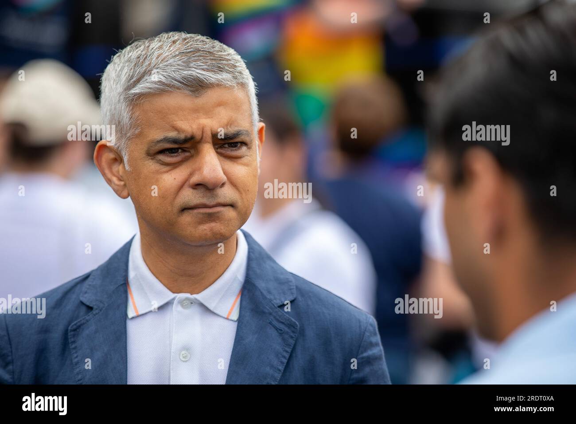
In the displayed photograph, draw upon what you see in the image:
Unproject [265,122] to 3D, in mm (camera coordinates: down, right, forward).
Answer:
(-486, -122, 3902)

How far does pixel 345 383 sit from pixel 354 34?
5.54 m

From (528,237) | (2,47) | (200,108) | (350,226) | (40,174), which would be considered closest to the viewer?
(528,237)

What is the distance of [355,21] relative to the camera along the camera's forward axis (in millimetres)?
6965

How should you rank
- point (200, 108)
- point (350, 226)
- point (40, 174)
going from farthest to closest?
point (350, 226) → point (40, 174) → point (200, 108)

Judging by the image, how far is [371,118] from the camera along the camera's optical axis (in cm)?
416

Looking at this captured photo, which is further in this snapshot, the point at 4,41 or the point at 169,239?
the point at 4,41

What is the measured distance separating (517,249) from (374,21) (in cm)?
589

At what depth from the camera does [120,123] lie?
2.01 metres

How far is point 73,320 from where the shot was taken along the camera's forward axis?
1.95 meters

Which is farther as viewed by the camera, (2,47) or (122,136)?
(2,47)

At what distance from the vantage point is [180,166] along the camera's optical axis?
6.37ft

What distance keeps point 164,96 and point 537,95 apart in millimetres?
956

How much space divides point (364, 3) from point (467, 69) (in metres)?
5.72

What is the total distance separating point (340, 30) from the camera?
703 cm

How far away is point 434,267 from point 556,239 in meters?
2.77

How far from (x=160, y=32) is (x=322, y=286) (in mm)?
3991

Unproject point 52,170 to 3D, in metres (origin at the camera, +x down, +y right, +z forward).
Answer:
(-0.19, -1.09, 3.31)

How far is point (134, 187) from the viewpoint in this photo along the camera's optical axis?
2057mm

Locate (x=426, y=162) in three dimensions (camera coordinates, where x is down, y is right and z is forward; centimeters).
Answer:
(-40, 112, 579)

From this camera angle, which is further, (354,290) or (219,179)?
(354,290)

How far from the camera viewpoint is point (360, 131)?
4152 mm

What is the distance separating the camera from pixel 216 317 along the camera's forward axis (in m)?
1.97
